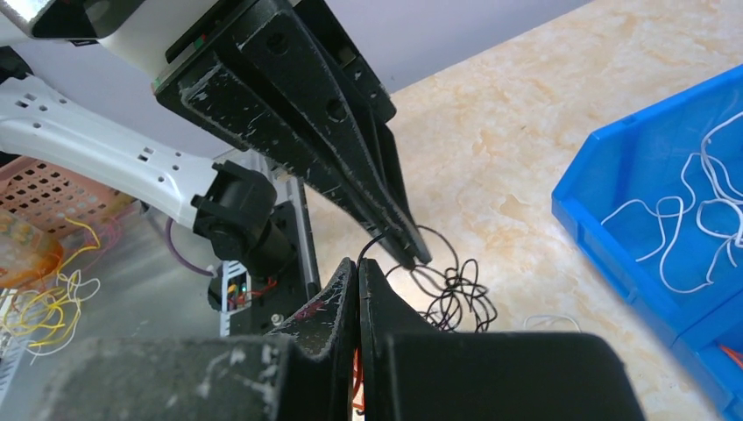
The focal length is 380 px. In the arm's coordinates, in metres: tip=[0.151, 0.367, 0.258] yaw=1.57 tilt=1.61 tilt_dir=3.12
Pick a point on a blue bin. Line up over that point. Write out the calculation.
Blue bin: at (633, 153)
Where the gripper would land: below the picture
Gap right in the picture ≈ 0.199 m
Gap up in the picture ≈ 0.176 m
Picture right, in the arm's axes = (cos(yaw), sin(yaw)) = (cos(1.57), sin(1.57)) = (0.001, 1.000)
Picture up, in the arm's axes = (-sin(yaw), cos(yaw)) = (-1.000, 0.001)
Move = gap right × picture right + gap up × picture up = 0.199 × (0.001, 1.000) + 0.176 × (-1.000, 0.001) = (-0.176, 0.199) m
New position = tip + move = (0.151, 0.367) + (-0.176, 0.199) = (-0.025, 0.566) m
Distance to move = √((-0.176)² + 0.199²) = 0.266 m
Lined up already (within 0.02 m)? 0.266 ≥ 0.02, so no
